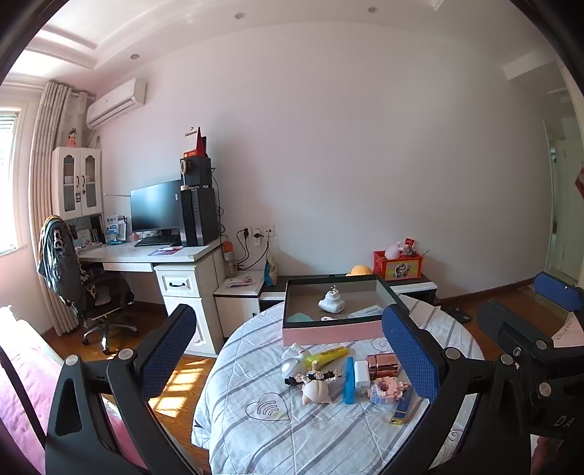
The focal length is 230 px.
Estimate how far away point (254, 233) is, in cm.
165.8
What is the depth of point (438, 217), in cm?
151.4
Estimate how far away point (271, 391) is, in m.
0.312
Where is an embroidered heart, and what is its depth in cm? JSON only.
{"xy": [270, 406], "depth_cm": 28.1}
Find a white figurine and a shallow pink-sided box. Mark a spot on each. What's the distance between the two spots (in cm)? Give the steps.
White figurine: pixel (331, 304), depth ≈ 54.4 cm
Shallow pink-sided box: pixel (361, 292), depth ≈ 65.1 cm
Difference in the image plane ≈ 11.7 cm
Depth difference = 65.1 - 54.4 = 10.7 cm
Total distance = √(difference in the image plane² + depth difference²) = √(11.7² + 10.7²) = 15.9 cm
